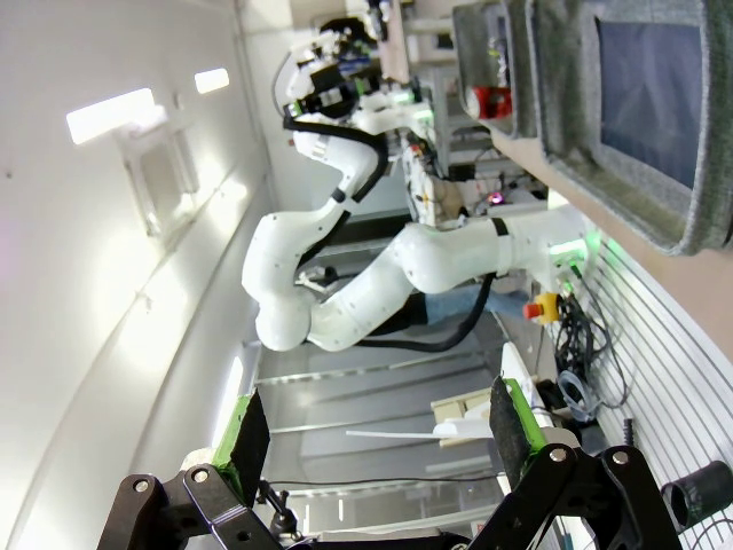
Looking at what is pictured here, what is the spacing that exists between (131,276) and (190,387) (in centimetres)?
92.9

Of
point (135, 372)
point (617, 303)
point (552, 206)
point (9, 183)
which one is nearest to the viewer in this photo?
point (617, 303)

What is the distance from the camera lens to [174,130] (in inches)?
118.97

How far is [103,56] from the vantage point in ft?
6.713

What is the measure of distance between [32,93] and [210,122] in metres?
2.421

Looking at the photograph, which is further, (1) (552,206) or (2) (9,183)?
(2) (9,183)

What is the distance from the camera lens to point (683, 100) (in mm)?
277

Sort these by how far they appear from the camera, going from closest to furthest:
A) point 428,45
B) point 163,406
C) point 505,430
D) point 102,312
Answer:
point 505,430 → point 102,312 → point 163,406 → point 428,45

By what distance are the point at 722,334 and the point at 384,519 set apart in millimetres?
3111

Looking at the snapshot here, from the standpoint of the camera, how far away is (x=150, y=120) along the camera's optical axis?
264.0cm

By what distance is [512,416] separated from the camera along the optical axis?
118mm

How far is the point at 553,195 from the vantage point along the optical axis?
0.891 metres

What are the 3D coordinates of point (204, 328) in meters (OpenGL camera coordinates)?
(-1.236, -0.328, -3.142)

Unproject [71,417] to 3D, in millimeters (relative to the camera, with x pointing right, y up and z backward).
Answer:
(-1388, -627, -1602)

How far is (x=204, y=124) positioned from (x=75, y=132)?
194.1 centimetres

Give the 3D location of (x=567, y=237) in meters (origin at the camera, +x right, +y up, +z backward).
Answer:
(0.424, 0.100, -0.794)

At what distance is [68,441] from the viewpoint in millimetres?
1534

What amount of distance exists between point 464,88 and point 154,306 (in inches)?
93.53

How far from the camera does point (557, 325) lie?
38.38 inches

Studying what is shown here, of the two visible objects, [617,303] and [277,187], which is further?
[277,187]

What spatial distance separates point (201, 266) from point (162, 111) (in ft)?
4.206

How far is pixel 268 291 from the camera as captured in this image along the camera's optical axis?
30.35 inches

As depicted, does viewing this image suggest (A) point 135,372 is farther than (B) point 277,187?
No
